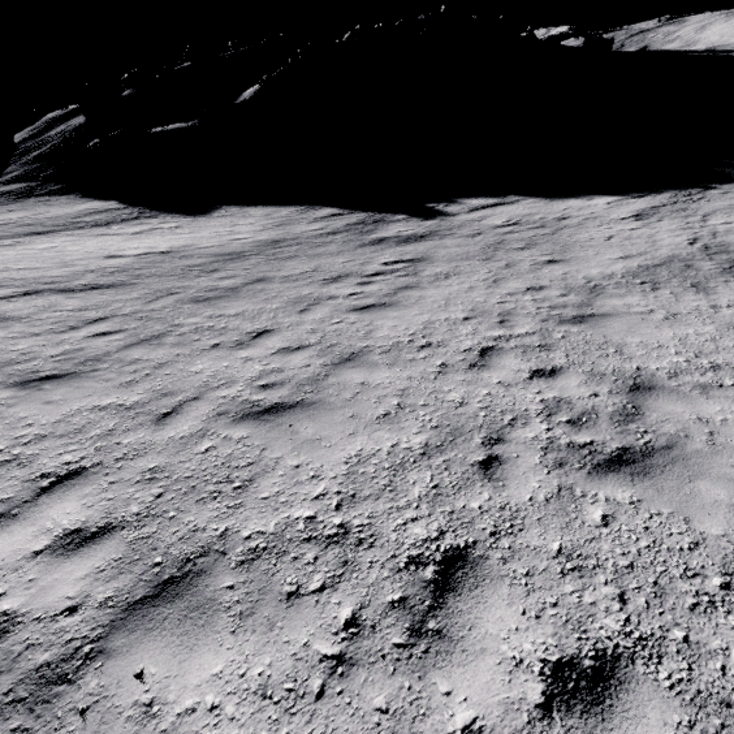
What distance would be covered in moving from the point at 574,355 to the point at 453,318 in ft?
7.90

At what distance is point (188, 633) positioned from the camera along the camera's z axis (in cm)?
295

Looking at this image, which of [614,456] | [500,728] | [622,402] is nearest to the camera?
[500,728]

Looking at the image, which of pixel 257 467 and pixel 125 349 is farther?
pixel 125 349

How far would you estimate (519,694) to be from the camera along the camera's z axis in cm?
251

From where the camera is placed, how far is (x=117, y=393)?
6.15m

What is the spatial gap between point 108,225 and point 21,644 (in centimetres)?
2507

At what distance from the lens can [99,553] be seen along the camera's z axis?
11.8 feet

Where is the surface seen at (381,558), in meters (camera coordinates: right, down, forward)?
(0.12, 1.57, 3.41)

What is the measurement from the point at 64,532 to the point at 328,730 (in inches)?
118

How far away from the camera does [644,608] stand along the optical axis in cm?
293

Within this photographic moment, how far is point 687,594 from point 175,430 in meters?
5.29

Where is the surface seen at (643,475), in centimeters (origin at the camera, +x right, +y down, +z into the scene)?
(272, 107, 409)

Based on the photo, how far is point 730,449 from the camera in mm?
4364

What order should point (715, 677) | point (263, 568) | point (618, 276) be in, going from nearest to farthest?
1. point (715, 677)
2. point (263, 568)
3. point (618, 276)

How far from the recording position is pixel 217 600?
3.15m

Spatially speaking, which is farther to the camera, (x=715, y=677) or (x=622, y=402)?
(x=622, y=402)

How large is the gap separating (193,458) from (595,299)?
8.15 m

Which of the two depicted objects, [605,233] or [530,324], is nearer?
[530,324]

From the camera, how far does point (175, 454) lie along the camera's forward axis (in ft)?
15.7

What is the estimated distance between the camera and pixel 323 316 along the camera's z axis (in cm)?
863

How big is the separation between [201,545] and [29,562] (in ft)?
4.76

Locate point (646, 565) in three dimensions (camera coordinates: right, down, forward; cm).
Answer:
(216, 154, 323)
